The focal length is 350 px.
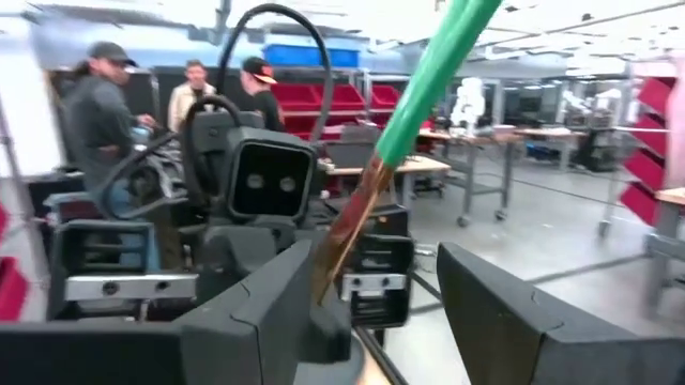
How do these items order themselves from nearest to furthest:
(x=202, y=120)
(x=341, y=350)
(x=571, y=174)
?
1. (x=341, y=350)
2. (x=202, y=120)
3. (x=571, y=174)

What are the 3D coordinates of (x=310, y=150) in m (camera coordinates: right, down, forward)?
(-0.019, -0.026, 0.200)

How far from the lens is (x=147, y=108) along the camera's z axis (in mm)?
4065

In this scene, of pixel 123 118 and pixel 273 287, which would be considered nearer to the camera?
pixel 273 287

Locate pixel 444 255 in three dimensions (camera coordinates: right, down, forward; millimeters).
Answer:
(29, 17, 100)

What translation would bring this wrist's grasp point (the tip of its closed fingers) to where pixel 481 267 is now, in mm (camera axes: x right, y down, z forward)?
(23, 0, -24)

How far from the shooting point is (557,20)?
16.234 ft

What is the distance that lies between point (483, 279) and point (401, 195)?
11.942 ft

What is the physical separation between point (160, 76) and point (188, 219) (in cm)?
459.6

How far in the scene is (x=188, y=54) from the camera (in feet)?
15.791

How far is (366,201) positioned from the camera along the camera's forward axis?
108 mm

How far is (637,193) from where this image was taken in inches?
113.90

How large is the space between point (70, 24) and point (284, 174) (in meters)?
5.947

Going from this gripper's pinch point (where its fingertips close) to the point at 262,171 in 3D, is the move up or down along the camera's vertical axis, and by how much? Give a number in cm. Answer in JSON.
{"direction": "up", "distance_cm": 3.1}

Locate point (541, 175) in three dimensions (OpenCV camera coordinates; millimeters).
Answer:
(3274, -316, 5753)

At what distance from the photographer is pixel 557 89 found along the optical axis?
543.5 centimetres

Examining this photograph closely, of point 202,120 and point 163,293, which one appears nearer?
point 163,293

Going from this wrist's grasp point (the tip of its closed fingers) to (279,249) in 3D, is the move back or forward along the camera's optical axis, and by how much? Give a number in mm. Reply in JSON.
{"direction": "forward", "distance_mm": 67}

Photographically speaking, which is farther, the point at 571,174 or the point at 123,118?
the point at 571,174

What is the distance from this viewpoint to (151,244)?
0.156 metres

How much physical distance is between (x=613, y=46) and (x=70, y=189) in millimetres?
6626

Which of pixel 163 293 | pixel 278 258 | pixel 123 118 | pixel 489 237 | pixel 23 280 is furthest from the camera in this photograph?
pixel 489 237

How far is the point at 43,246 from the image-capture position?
2.000 m

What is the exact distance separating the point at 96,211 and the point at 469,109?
11.092ft

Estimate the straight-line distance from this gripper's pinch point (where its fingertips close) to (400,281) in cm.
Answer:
11.6

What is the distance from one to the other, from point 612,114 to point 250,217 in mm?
6236

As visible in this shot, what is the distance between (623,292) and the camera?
2.503 metres
